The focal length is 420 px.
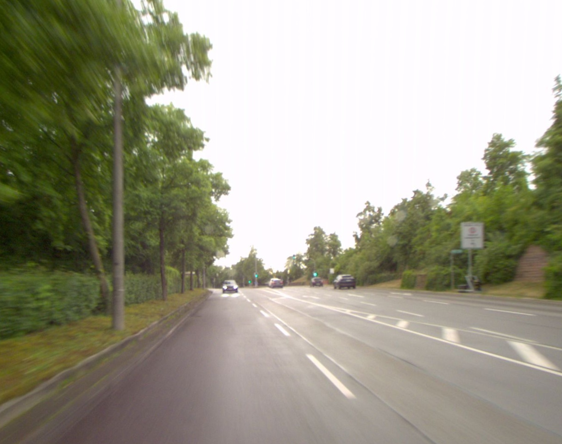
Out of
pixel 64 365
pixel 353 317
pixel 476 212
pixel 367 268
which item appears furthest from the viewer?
pixel 367 268

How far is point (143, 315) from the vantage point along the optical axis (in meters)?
13.9

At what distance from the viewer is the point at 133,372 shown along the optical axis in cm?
690

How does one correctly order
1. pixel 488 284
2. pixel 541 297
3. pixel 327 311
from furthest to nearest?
pixel 488 284
pixel 541 297
pixel 327 311

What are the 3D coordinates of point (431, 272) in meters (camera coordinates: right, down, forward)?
(11.38, 4.08, 34.00)

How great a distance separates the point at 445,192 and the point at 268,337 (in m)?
37.3

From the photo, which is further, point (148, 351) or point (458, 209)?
point (458, 209)

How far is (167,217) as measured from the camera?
789 inches

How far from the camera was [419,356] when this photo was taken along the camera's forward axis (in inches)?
341

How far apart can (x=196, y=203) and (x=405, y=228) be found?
96.5 ft

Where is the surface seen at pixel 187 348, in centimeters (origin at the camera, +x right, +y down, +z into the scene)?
(-233, 310, 980)

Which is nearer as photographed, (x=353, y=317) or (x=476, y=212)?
(x=353, y=317)

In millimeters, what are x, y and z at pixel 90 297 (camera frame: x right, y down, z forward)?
(-5112, 1994, 10548)

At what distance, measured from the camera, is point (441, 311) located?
1820 centimetres

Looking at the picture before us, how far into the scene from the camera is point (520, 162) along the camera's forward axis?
174 feet

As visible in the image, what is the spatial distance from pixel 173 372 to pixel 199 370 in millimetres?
495

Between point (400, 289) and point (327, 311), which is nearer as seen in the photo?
point (327, 311)

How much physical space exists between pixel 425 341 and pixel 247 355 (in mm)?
4450

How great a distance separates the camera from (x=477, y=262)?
29558 millimetres

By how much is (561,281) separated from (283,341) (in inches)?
577

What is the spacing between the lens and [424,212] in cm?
4360

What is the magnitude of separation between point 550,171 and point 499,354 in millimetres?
19912

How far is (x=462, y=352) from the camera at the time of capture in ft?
29.2
